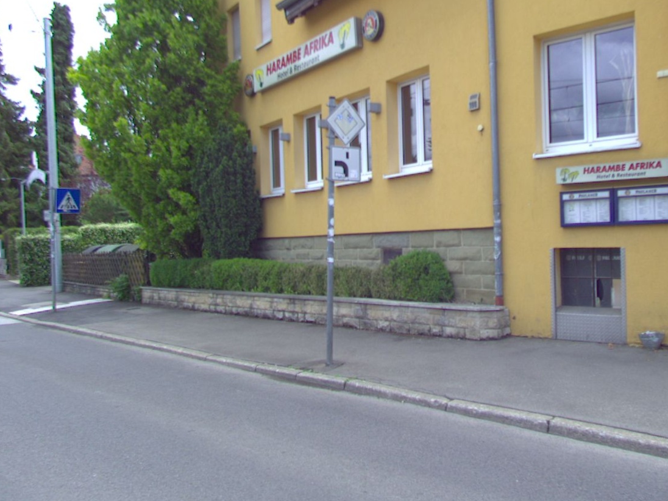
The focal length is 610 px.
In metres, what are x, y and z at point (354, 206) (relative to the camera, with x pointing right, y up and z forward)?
(0.39, 0.79, 11.21)

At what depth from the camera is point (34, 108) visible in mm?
36509

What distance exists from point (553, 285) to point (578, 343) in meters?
0.80

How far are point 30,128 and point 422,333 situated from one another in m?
34.1

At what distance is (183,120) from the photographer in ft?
46.9

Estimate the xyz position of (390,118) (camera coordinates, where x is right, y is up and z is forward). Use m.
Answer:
(0.99, 2.20, 10.37)

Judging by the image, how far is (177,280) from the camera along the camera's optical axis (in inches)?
577

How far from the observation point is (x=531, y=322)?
809 cm

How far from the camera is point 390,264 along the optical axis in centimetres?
984

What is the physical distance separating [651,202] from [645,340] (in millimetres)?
1630

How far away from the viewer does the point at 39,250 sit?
2486cm

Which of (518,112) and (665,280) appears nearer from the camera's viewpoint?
(665,280)

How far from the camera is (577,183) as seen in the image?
7.56m

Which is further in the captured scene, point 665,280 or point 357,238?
point 357,238

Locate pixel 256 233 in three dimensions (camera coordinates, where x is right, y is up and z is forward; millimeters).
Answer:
(-1735, 393, 14135)

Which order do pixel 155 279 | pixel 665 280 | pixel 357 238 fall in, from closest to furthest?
pixel 665 280
pixel 357 238
pixel 155 279

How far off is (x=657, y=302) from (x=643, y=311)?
0.19m

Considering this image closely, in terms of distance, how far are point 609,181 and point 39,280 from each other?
2310 cm

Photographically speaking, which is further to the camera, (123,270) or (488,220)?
(123,270)

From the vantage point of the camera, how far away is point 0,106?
36788mm

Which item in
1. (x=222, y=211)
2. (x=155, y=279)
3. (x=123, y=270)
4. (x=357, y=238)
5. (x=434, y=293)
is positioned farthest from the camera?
(x=123, y=270)

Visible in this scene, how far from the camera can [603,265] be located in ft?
25.2

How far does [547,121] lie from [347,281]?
170 inches
